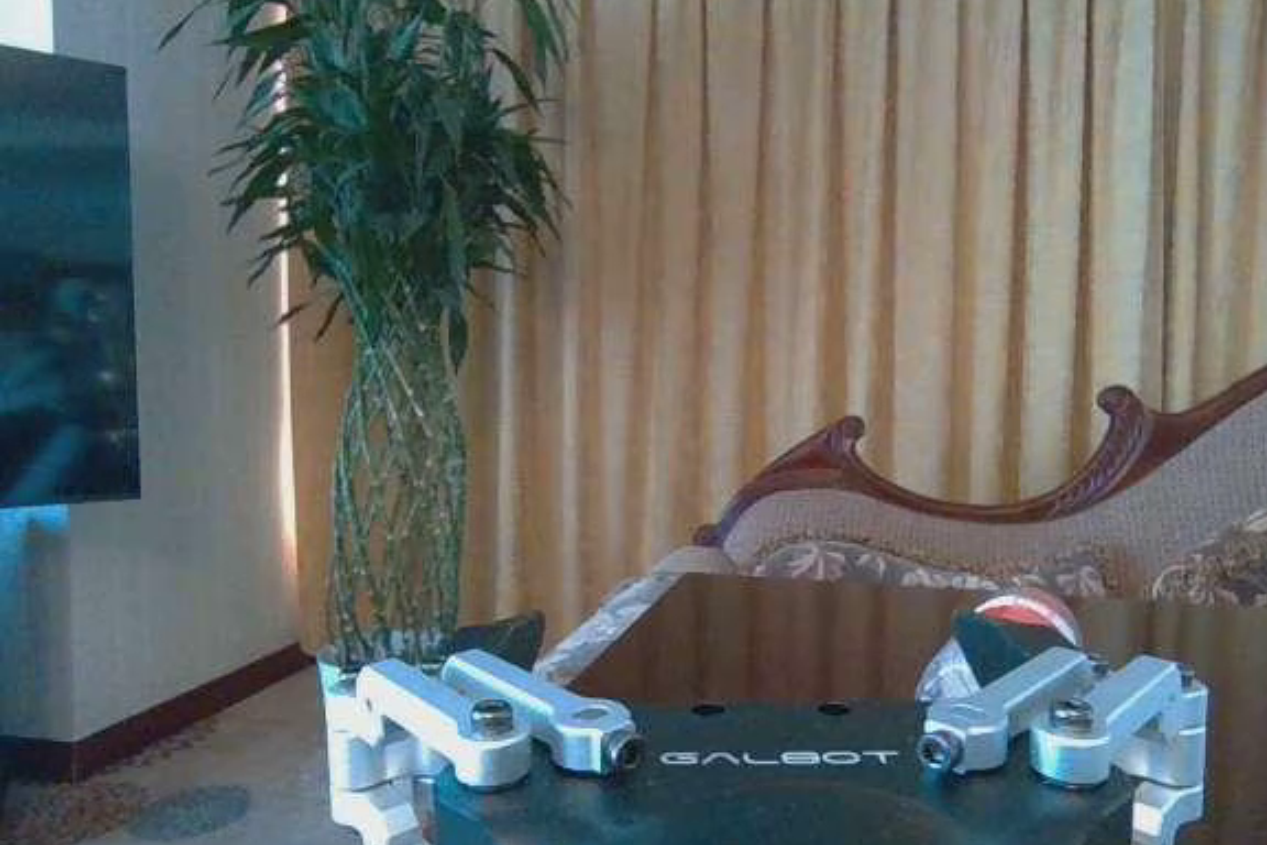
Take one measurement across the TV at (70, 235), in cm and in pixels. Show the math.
Physical size ≈ 93.8 cm
Edge pixels: (70, 58), (70, 502)
Apparent size = 502 − 58 = 444 px
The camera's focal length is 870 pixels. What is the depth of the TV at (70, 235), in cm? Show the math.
Distance from the camera = focal length × physical size ÷ apparent size = 870 × 93.8 ÷ 444 = 183.8 cm
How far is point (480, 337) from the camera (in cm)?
260.5
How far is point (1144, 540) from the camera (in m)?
1.726
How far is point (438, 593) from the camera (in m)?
2.081
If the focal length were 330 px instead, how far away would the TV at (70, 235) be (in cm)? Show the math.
Distance from the camera = focal length × physical size ÷ apparent size = 330 × 93.8 ÷ 444 = 69.7 cm
